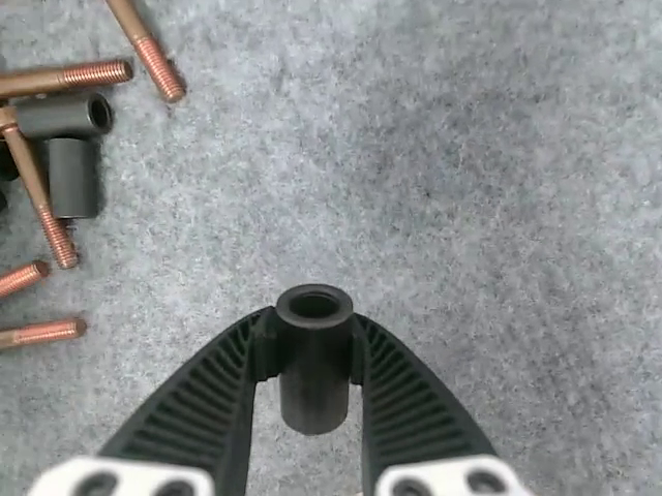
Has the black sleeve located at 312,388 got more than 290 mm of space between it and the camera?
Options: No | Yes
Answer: No
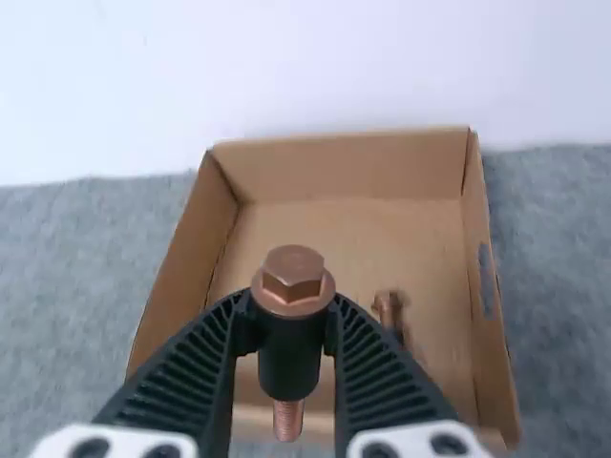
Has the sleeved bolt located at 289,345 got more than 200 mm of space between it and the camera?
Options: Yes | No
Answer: No
